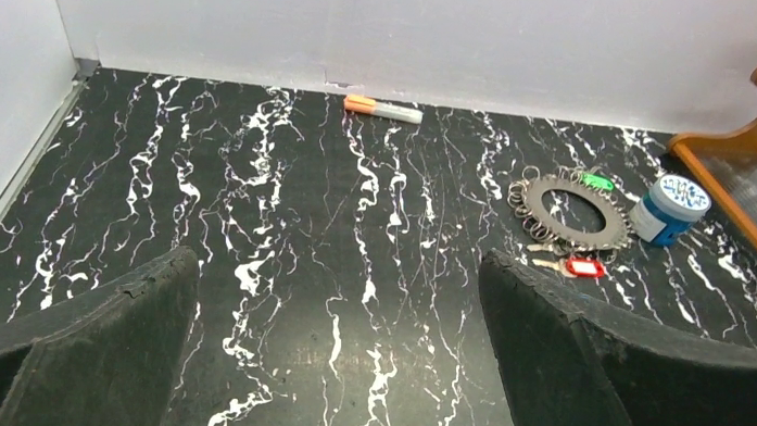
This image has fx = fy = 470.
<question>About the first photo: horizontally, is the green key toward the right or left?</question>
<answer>right</answer>
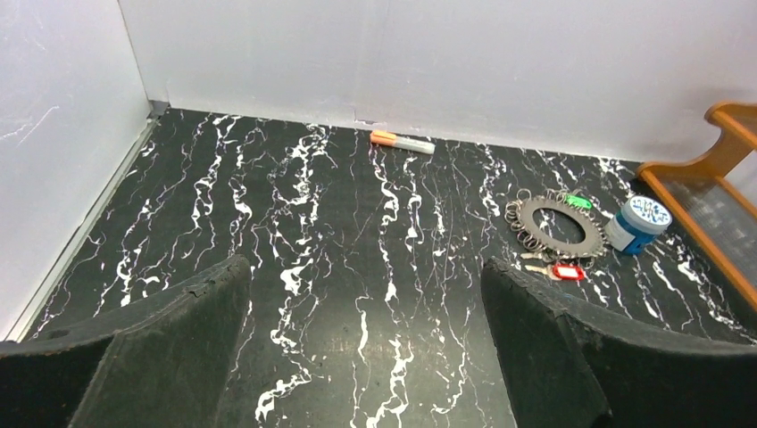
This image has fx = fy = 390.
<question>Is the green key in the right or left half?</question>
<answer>right</answer>
